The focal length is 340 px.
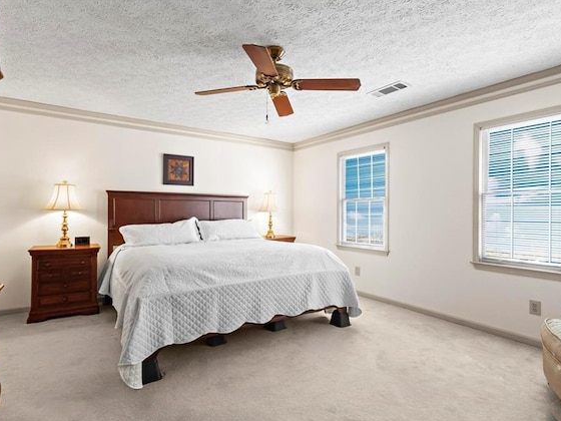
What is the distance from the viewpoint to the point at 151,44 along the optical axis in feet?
8.30

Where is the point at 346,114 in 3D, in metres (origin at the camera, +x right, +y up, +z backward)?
(0.84, 1.22, -4.32)

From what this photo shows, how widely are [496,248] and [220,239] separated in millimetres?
3169

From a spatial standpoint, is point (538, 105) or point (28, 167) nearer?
point (538, 105)

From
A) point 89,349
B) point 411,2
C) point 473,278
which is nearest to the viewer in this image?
point 411,2

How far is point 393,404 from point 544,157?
2.56 meters

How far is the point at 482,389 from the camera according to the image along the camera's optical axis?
2.25m

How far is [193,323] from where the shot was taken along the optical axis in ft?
8.48

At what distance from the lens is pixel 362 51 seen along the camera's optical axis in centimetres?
265

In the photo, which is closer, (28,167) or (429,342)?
(429,342)

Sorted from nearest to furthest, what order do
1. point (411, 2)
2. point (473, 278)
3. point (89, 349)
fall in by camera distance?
point (411, 2) → point (89, 349) → point (473, 278)

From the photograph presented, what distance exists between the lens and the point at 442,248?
380 centimetres

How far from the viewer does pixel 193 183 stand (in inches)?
198

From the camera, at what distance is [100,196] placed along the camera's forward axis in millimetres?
4345

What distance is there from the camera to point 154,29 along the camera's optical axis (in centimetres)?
233

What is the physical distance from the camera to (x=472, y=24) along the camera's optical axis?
2.26m

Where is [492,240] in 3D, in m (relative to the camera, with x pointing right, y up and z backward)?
(2.15, -0.30, -3.43)

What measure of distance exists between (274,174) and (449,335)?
3648 millimetres

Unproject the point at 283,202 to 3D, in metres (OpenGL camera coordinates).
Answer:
(0.04, 0.13, -6.01)

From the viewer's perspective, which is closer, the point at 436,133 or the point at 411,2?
the point at 411,2

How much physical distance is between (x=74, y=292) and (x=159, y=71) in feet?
8.51

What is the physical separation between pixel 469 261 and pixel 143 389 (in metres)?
3.24

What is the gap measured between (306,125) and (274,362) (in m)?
3.27
